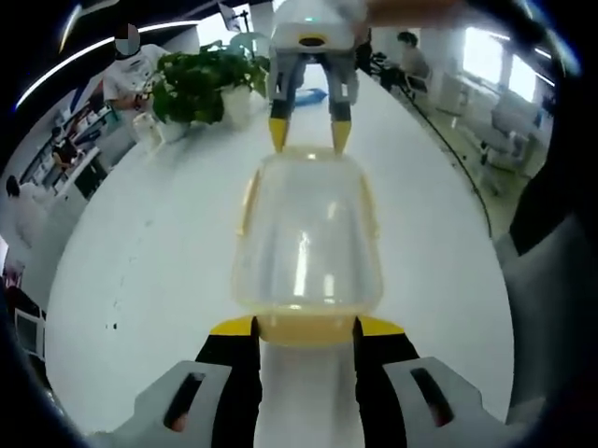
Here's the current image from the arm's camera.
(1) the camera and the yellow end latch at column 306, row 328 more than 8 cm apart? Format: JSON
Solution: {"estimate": true}
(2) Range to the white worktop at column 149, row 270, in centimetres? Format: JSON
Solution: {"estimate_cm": 23.3}
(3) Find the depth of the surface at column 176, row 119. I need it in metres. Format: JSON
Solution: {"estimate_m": 0.417}
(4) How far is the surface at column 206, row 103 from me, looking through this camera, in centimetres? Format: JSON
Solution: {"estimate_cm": 38.4}
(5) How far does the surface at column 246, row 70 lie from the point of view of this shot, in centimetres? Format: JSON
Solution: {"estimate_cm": 38.9}
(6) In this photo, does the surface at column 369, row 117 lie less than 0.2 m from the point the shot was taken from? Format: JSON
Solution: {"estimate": false}
